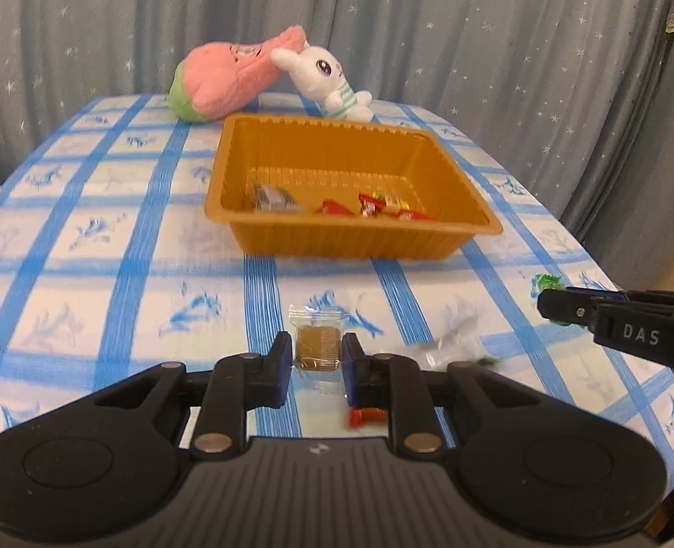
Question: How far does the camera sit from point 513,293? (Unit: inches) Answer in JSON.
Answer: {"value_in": 13.7}

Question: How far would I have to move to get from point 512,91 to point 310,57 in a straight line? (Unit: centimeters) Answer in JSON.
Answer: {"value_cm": 75.8}

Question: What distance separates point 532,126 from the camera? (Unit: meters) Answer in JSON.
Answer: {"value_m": 0.988}

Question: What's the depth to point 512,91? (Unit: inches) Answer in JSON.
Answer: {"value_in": 35.6}

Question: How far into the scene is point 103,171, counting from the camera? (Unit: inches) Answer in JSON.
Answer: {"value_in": 14.8}

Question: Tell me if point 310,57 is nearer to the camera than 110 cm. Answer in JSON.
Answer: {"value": true}

